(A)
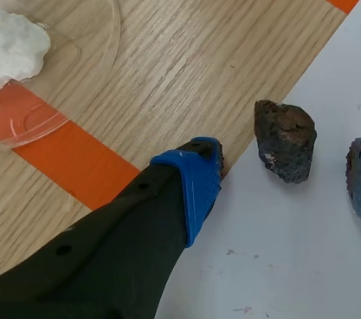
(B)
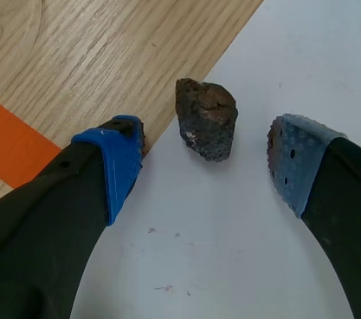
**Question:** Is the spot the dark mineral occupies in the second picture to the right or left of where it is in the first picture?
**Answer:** left

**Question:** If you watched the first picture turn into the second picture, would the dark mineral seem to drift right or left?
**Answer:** left

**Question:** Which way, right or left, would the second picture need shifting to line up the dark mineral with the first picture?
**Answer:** right

